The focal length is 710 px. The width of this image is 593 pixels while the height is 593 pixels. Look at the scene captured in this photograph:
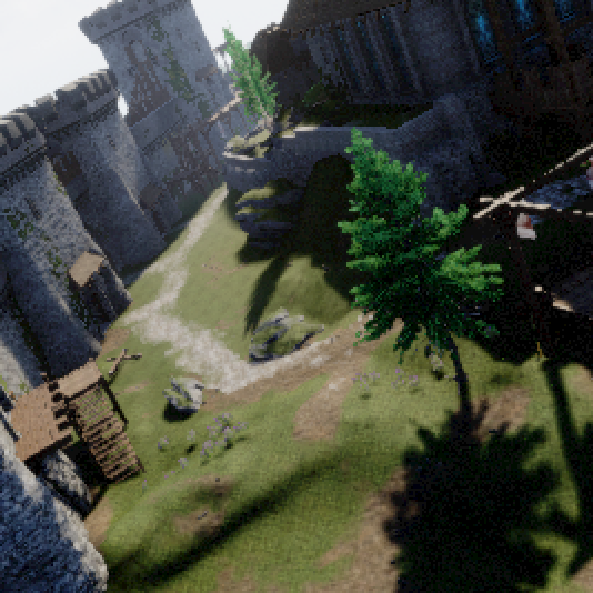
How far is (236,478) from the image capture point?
29.3m

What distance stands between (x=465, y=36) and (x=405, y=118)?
5616mm

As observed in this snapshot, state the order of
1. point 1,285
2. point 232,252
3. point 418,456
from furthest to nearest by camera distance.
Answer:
point 232,252 > point 1,285 > point 418,456

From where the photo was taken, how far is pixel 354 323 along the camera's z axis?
38.8m

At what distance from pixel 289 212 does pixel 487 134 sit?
17.3 metres

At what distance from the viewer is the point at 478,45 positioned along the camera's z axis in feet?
138

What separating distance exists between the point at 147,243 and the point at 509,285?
41420 mm

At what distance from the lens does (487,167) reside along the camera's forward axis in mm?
41138

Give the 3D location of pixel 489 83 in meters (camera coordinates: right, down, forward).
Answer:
(11.06, -12.55, 42.34)

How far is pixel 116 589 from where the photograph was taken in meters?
26.3

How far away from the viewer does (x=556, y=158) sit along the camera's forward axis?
39541 mm

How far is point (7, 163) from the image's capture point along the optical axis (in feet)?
153

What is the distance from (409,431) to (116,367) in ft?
79.0

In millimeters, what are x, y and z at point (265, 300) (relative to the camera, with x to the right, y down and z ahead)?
(-2214, 196, 46132)

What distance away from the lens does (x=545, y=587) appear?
20.7 m

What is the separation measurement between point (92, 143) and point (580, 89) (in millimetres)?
42312

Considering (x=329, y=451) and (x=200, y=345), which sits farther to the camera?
(x=200, y=345)

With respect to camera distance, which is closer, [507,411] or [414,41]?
[507,411]

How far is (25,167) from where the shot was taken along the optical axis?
163 feet

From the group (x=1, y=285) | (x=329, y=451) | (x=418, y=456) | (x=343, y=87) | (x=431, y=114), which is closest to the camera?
(x=418, y=456)

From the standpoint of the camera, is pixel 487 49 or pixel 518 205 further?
pixel 487 49

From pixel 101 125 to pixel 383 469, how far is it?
49507 mm

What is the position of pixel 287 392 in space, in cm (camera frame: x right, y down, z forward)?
(-61, 467, 3568)
